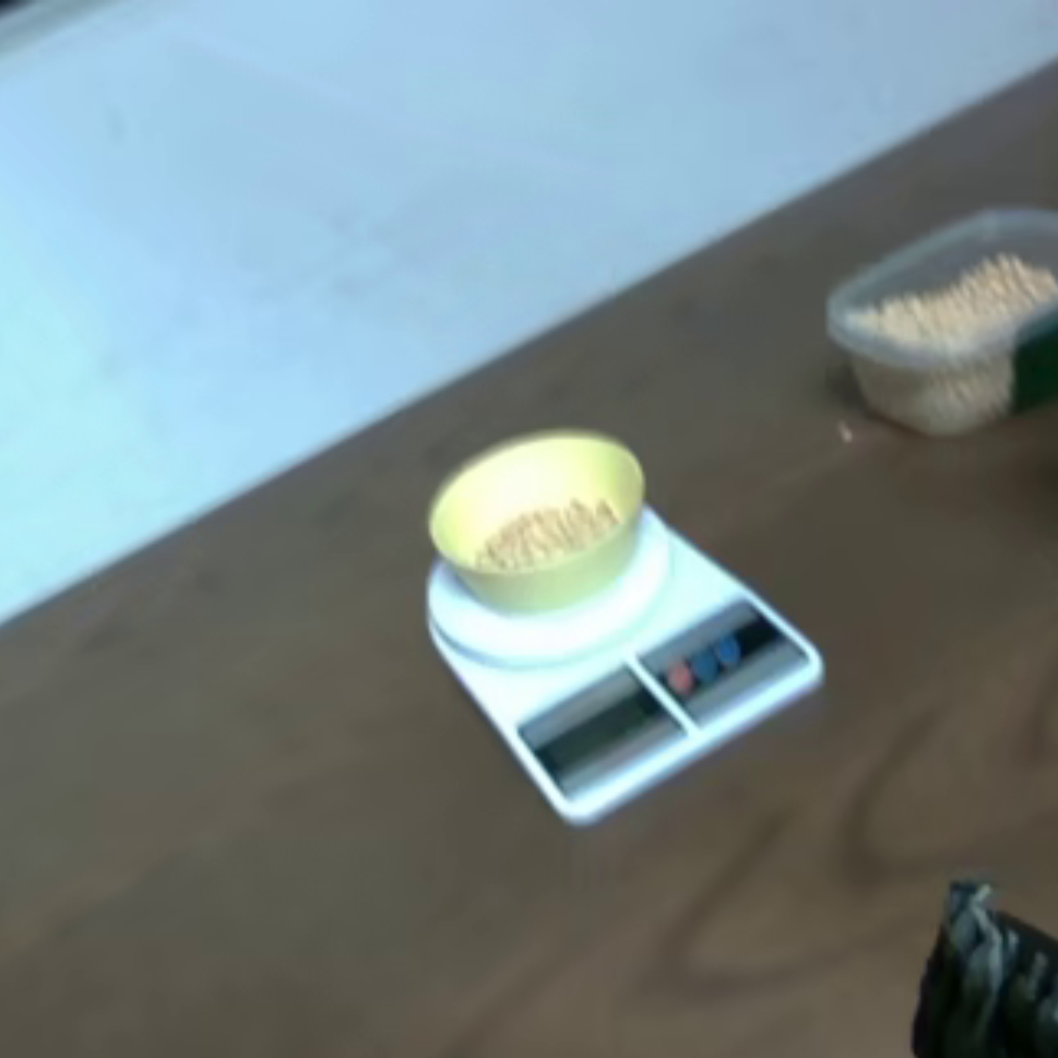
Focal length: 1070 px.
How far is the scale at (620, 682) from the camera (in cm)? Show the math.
Actual span ≈ 15.0 cm
Edge pixels: (486, 710), (719, 569)
Span in pixels = √((719 - 486)² + (710 - 569)²) = 272 px
Depth = focal length · actual span / span in pixels = 1070 · 15.0 / 272 = 59.0 cm
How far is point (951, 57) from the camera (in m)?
0.97
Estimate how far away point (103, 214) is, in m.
0.75
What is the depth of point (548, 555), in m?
0.60
